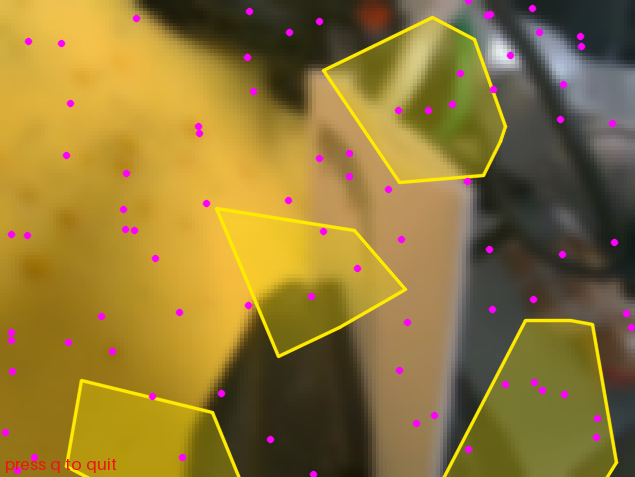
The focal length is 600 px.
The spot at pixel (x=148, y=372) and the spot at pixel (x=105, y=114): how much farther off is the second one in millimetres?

34

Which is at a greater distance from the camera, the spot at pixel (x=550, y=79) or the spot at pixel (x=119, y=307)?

spot at pixel (x=550, y=79)

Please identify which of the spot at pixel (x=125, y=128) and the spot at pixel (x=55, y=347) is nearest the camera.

spot at pixel (x=55, y=347)

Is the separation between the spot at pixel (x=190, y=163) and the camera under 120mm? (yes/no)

no

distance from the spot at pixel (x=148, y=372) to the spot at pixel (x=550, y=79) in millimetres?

141

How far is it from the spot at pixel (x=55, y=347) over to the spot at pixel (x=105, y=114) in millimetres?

78

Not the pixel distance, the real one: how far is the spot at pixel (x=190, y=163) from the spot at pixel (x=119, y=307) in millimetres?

63

